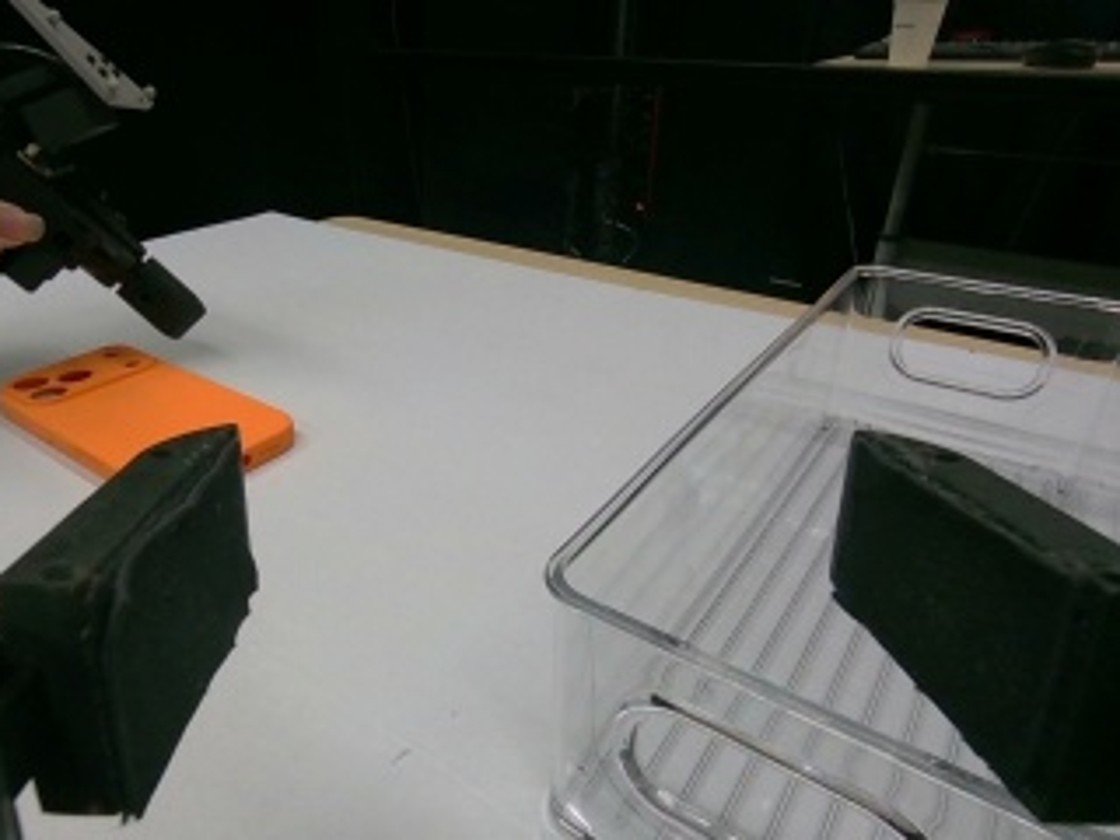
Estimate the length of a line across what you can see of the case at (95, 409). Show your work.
Real size: about 12.0 cm
Endpoints: (5, 414), (260, 402)
Size in pixels = sqrt((260 - 5)^2 + (414 - 402)^2) = 255 px
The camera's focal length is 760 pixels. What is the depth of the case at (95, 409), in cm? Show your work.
Depth = focal length * real size / size in pixels = 760 * 12.0 / 255 = 35.8 cm
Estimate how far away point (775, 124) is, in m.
1.822
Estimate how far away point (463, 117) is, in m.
1.696
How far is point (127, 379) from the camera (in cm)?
38.0
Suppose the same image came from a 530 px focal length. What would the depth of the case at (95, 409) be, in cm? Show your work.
Depth = focal length * real size / size in pixels = 530 * 12.0 / 255 = 24.9 cm
